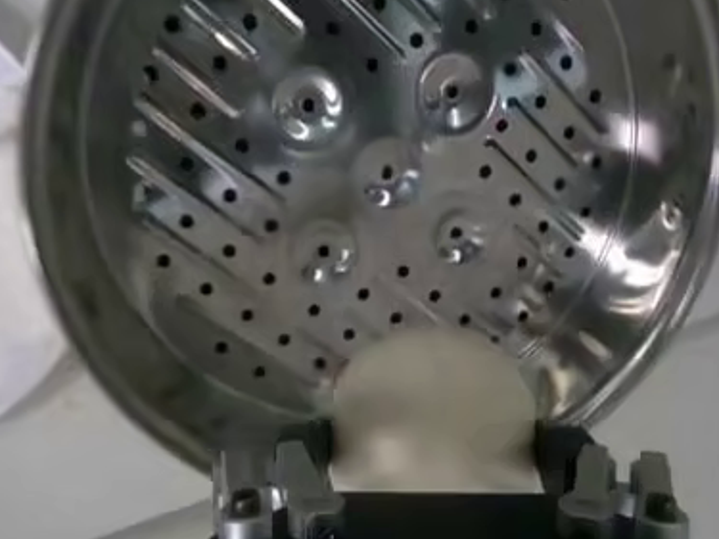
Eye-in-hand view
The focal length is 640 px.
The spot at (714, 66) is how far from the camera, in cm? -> 27.2 cm.
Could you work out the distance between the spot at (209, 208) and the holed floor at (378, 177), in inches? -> 3.3 in.
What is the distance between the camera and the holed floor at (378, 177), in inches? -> 12.8 in.
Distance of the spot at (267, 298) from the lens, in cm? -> 33.2 cm.
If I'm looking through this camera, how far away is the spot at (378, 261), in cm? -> 33.9 cm.
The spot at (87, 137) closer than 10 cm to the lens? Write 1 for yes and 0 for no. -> 0
